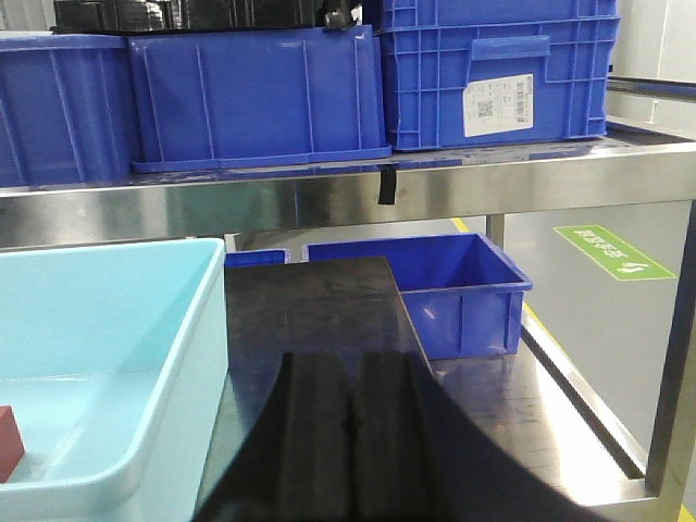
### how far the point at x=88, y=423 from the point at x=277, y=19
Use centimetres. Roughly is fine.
55

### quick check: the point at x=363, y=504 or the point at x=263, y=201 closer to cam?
point at x=363, y=504

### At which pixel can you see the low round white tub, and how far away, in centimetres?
not found

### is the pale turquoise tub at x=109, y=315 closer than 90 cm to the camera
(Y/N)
Y

